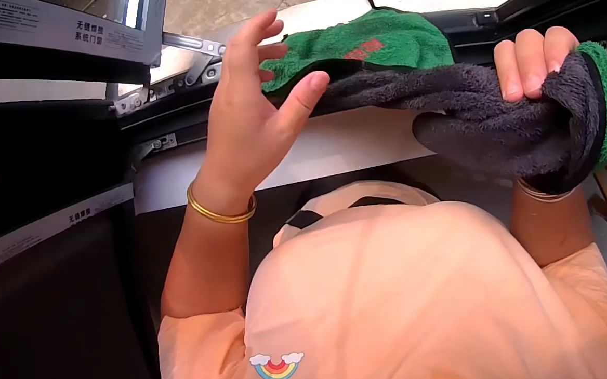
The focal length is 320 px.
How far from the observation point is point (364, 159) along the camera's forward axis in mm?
472

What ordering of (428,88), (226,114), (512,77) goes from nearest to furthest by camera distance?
(512,77) → (428,88) → (226,114)

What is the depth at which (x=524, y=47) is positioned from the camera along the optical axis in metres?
0.146

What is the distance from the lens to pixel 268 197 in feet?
2.234

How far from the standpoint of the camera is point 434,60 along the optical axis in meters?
0.342

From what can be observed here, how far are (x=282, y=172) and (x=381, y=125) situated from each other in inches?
7.21

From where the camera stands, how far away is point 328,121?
0.537 m

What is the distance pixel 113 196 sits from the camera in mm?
425

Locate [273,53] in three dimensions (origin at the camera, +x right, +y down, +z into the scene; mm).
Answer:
(-30, -122, 271)

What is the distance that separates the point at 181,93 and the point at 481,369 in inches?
18.45

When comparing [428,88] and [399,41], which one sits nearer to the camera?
[428,88]

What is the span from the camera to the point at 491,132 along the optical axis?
16.6cm

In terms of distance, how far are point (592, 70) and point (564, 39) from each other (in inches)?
1.39

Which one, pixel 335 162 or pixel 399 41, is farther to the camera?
pixel 335 162

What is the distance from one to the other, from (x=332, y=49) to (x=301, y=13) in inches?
4.69

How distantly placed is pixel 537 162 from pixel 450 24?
11.81 inches

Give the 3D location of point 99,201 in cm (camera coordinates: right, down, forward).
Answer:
(-30.0, 2.3, 39.7)

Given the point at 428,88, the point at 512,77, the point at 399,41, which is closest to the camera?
the point at 512,77

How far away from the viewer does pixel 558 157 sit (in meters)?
0.139

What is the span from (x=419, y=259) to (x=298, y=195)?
475 mm

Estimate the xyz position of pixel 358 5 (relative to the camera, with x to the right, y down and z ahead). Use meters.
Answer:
(0.077, -0.278, 0.418)

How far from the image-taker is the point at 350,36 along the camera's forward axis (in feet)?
1.222
